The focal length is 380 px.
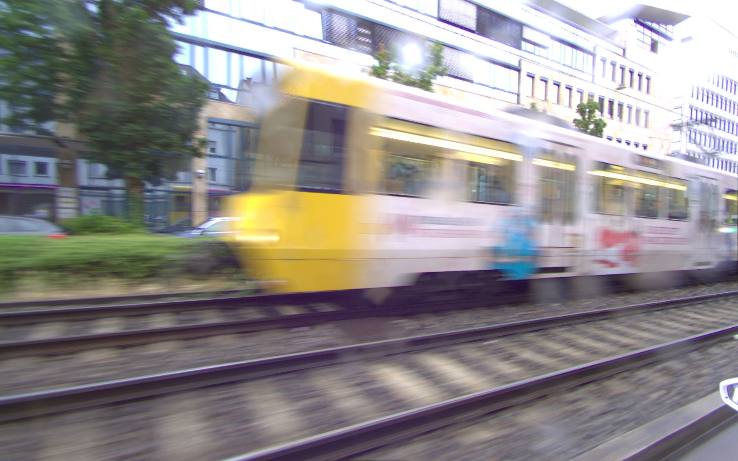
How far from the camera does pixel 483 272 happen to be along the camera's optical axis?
6.94 m

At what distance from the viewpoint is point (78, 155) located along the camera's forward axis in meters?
15.7

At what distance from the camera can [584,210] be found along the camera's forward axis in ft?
27.5

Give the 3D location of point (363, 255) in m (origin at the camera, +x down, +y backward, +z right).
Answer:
(0.31, -5.49, -0.13)

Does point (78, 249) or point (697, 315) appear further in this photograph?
point (697, 315)

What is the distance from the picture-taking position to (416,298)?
21.0 feet

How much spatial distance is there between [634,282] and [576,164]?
4.76 meters

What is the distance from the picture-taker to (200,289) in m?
6.92

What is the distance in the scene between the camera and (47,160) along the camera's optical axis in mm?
15262

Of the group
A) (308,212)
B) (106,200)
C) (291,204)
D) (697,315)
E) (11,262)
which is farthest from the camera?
(106,200)

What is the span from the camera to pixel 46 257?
6.42 m

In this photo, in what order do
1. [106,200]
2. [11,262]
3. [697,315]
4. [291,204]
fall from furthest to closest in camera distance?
[106,200] > [697,315] > [11,262] > [291,204]

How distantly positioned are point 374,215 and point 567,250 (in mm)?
4749

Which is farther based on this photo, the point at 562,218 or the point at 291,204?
the point at 562,218

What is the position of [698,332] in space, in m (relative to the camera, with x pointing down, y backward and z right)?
(1.40, -5.51, 4.77)

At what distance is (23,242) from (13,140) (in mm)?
11497

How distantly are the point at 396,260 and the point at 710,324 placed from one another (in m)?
5.72

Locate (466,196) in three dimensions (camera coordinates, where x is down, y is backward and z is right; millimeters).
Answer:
(-603, -6362, 1593)

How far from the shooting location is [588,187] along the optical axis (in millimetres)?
8218

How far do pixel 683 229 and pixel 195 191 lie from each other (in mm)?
18656

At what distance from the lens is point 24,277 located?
625 cm

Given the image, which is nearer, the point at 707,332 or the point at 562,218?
the point at 707,332

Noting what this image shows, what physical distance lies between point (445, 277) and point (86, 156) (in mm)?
13083
